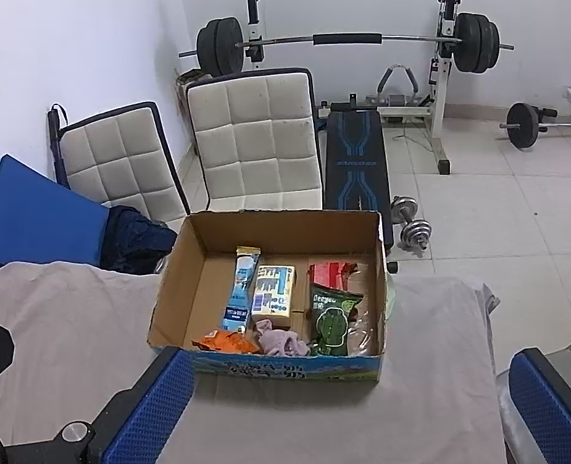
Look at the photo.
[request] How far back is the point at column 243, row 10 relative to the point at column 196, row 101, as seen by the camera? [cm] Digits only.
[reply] 81.6
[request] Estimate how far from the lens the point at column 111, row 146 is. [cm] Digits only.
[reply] 112.8
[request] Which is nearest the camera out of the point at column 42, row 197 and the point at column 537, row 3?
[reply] point at column 42, row 197
